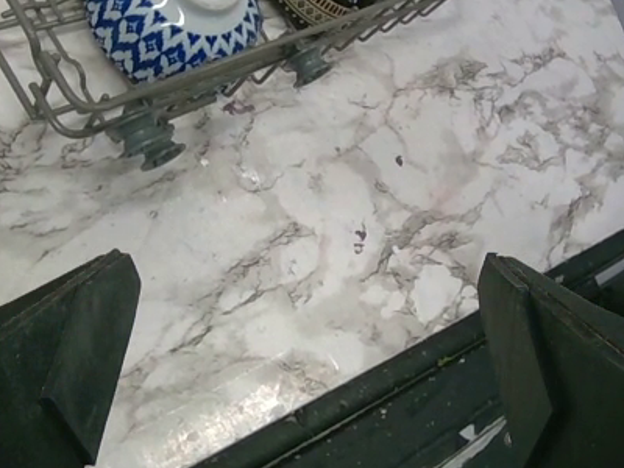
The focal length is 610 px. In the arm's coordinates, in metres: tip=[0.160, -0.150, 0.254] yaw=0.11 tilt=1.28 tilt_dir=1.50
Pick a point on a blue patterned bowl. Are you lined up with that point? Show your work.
Blue patterned bowl: at (170, 2)
Going straight down, the gripper lands at: (92, 354)
Offset right in the image ≈ 0.004 m
Offset up in the image ≈ 0.199 m
Image right, in the arm's axes = (cos(yaw), sin(yaw)) = (cos(0.11), sin(0.11)) = (0.994, 0.110)
Image up, in the arm's axes = (-sin(yaw), cos(yaw)) = (-0.110, 0.994)
Move = offset right × image right + offset up × image up = 0.004 × (0.994, 0.110) + 0.199 × (-0.110, 0.994) = (-0.018, 0.198) m
New position = tip + move = (0.160, -0.150) + (-0.018, 0.198) = (0.142, 0.048) m
Length of the move = √((-0.018)² + 0.198²) = 0.199 m
Lined up (within 0.02 m)? 0.199 ≥ 0.02, so no
